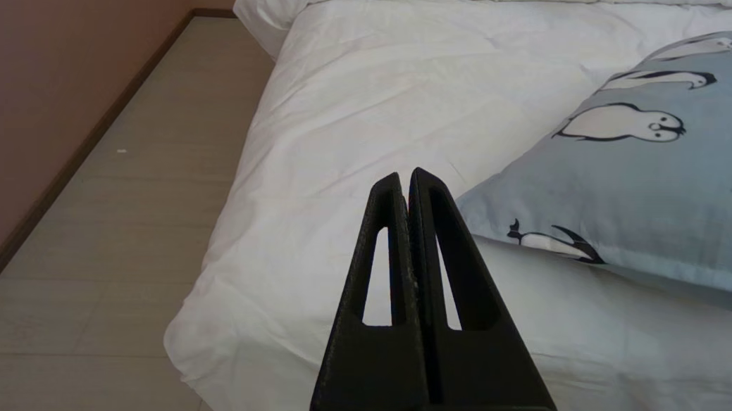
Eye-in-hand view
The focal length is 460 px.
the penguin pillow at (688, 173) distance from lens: 36 cm
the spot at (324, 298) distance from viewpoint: 42 cm
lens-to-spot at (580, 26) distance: 99 cm
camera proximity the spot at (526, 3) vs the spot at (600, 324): the spot at (600, 324)
